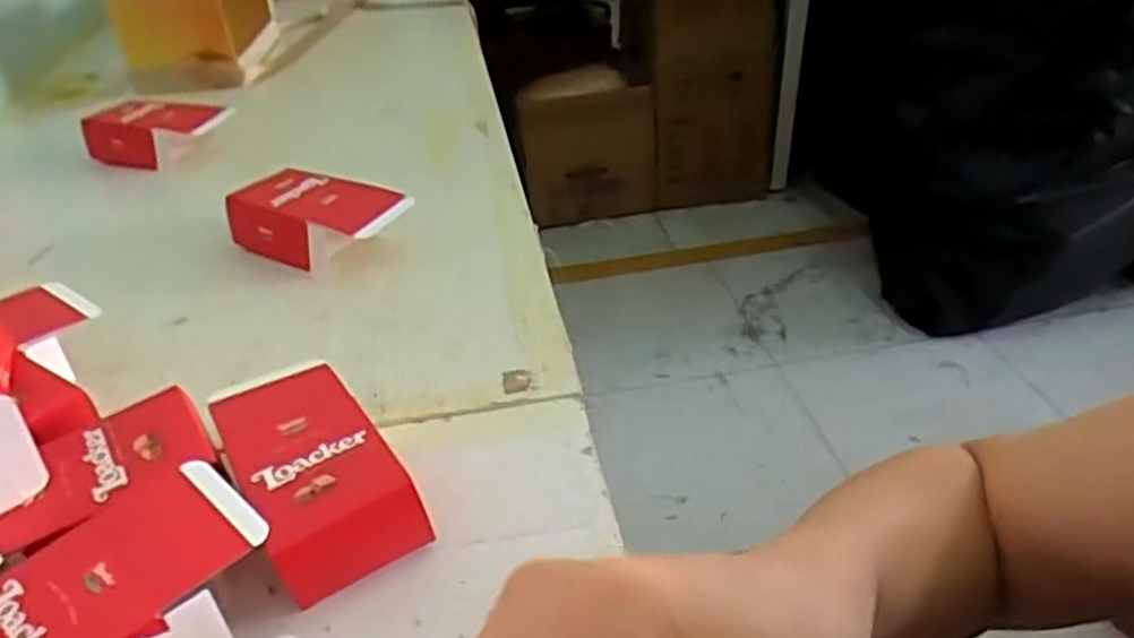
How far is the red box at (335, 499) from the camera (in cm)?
49.8
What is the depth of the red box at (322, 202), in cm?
76.7
